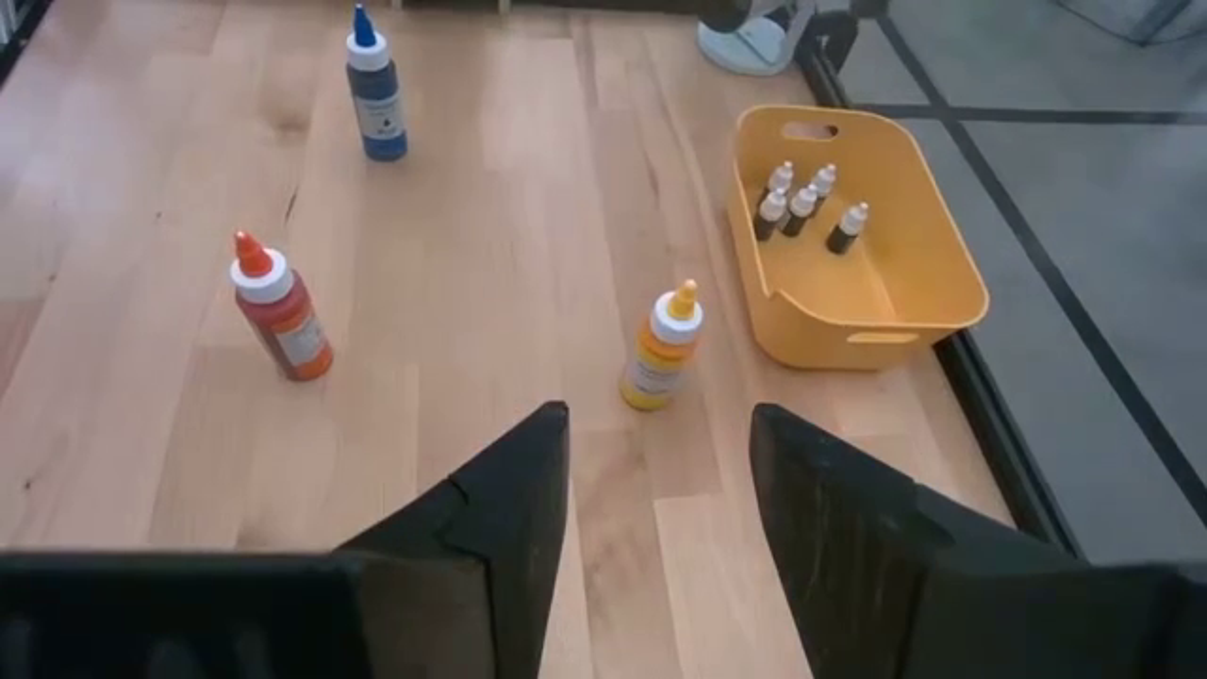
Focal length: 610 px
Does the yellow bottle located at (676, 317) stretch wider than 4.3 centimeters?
no
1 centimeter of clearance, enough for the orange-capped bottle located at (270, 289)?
no
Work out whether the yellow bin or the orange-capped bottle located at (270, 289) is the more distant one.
the yellow bin
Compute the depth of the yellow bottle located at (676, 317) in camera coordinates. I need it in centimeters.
33 centimeters
